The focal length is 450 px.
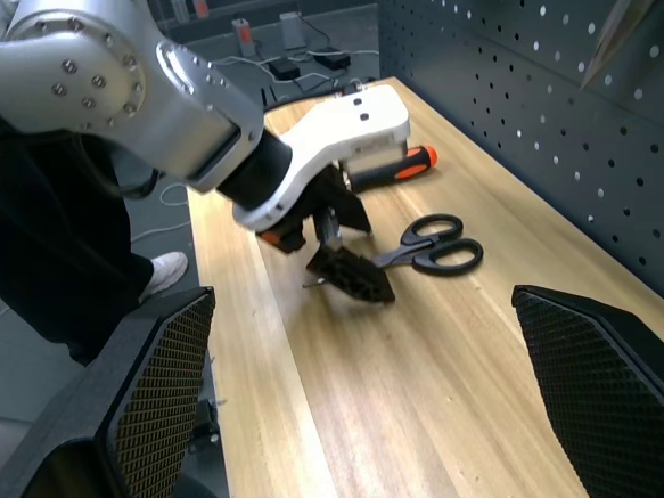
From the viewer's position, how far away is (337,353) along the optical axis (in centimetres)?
29.8

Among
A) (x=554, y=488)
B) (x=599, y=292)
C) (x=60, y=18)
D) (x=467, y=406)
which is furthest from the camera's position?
(x=599, y=292)

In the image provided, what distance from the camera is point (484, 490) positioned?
0.739 ft

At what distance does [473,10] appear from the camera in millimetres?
408

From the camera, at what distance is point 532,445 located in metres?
0.239

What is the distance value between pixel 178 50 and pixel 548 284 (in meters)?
0.274

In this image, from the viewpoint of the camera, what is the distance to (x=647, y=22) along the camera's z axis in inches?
9.83

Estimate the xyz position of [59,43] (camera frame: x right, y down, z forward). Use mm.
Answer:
(-110, -83, 179)

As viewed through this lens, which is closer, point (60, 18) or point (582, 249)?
point (60, 18)

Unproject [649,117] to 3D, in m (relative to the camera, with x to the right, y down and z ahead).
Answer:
(0.185, -0.076, 0.266)

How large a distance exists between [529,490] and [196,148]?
243 millimetres

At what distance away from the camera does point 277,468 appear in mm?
246

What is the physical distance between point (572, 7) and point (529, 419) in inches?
10.30

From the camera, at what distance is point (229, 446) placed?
0.848ft

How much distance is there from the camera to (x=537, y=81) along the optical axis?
354mm

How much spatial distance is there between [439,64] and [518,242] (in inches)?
9.78

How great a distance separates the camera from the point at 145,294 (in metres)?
1.336

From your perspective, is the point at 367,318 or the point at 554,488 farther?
the point at 367,318

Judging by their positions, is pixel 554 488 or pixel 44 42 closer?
pixel 44 42

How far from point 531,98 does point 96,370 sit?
0.385 meters

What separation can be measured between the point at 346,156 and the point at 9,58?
0.166 metres

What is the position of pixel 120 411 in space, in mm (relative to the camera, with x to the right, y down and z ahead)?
(-29, 22, 59)

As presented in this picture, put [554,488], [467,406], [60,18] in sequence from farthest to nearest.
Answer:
[467,406], [554,488], [60,18]
